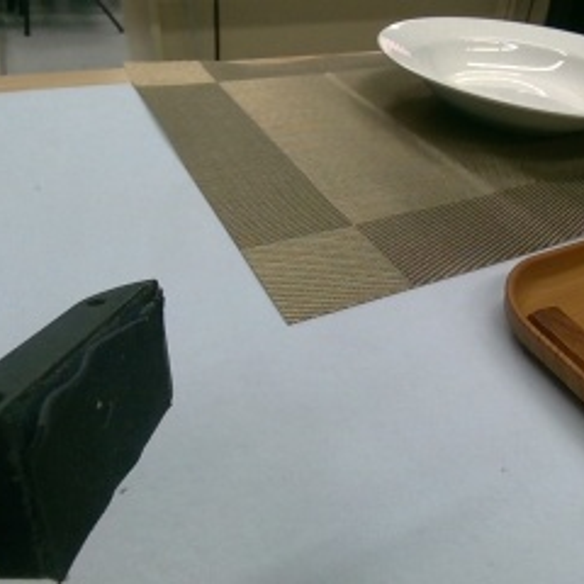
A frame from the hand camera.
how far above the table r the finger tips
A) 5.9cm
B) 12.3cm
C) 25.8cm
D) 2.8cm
A
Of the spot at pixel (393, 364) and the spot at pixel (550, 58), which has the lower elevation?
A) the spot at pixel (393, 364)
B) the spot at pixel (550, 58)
A
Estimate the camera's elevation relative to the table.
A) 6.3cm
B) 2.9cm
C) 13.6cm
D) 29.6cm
C
